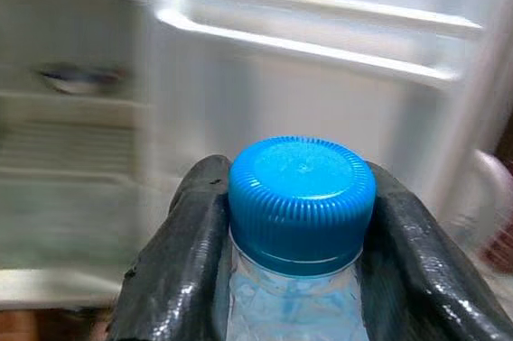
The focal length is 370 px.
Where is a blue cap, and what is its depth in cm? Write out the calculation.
Pixel: (301, 191)
Opposite edges: (229, 206), (373, 206)
Apparent span = 373 − 229 = 144 px
True span ≈ 2.8 cm
Distance from the camera = focal length × true span ÷ apparent span = 370 × 2.8 ÷ 144 = 7.2 cm
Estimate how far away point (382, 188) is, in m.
0.08
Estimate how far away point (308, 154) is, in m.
0.08
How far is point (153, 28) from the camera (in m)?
0.40
